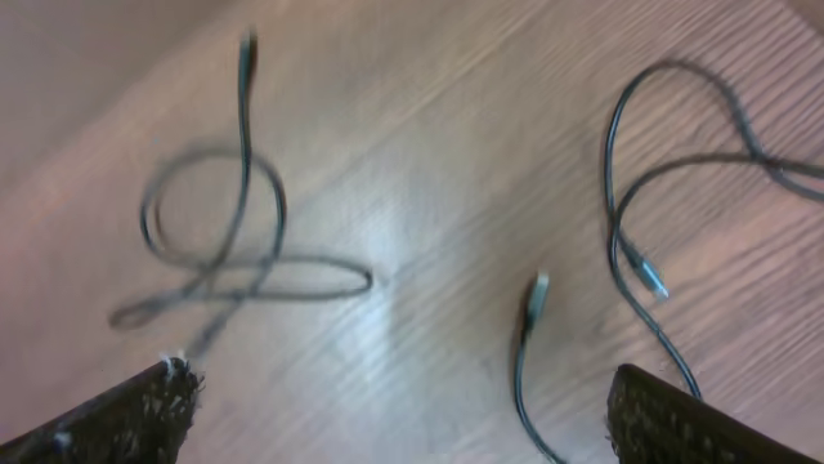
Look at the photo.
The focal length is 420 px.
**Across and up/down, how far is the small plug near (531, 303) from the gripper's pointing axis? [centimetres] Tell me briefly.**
The gripper should go 8.6 cm right and 10.0 cm down.

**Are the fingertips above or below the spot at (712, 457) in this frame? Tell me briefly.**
In the frame, the fingertips are above the spot at (712, 457).

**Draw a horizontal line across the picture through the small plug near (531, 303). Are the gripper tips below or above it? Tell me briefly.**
The gripper tips appear below the small plug near (531, 303) in the picture.

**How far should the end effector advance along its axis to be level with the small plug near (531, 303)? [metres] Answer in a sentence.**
Along where the gripper points, the separation between its tips and the small plug near (531, 303) is 0.178 m.

